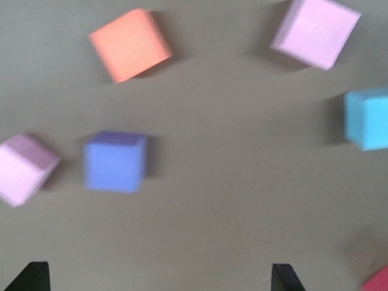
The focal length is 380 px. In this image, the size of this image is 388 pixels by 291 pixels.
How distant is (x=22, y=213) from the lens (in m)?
0.544

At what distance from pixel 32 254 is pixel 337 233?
45.2cm

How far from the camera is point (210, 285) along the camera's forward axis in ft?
1.876

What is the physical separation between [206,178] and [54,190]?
0.218 metres

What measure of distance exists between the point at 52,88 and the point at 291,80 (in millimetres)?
311

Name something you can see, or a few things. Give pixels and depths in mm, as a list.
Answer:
- pink cube [15, 170]: 461 mm
- light-blue cube [383, 118]: 431 mm
- purple cube [113, 163]: 455 mm
- orange cube [128, 45]: 414 mm

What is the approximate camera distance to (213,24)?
465 millimetres

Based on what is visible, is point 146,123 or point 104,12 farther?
point 146,123

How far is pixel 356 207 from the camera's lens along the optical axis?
53.1cm

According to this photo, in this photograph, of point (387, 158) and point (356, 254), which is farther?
point (356, 254)

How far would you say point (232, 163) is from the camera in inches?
20.33

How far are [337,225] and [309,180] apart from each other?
0.266 ft

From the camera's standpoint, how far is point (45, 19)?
466mm

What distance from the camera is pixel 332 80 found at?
48.2 centimetres

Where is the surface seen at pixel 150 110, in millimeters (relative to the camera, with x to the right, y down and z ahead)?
(-57, -46, 497)

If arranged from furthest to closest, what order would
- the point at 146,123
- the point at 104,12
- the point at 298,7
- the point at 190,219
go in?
the point at 190,219, the point at 146,123, the point at 104,12, the point at 298,7

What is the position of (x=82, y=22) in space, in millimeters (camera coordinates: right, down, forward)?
(-141, -154, 467)

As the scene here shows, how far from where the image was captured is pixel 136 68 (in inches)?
16.59
